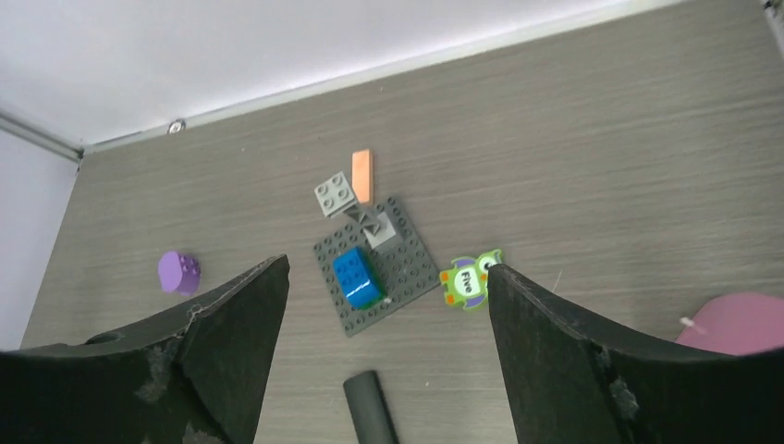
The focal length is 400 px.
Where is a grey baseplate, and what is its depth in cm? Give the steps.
Location: (404, 265)
Endpoints: (328, 291), (418, 239)
Span in the image = sqrt((418 - 328)^2 + (291 - 239)^2) = 104 px
Physical span ≈ 12.7 cm
Distance from the camera = focal length * physical span / span in the image = 400 * 12.7 / 104 = 48.8 cm
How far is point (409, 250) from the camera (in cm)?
46.2
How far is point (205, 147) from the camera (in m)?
0.676
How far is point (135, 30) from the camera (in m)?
0.555
